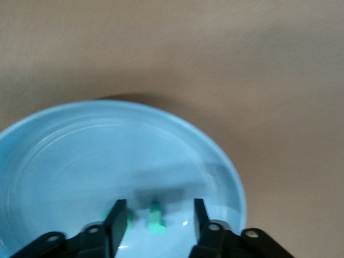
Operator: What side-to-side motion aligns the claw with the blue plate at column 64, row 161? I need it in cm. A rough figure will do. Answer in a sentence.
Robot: The left/right displacement of the blue plate at column 64, row 161 relative to the tool tip is 7 cm left.
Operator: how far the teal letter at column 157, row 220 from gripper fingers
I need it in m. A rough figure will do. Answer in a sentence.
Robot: From the fingertips, the distance to the teal letter at column 157, row 220 comes to 0.01 m.
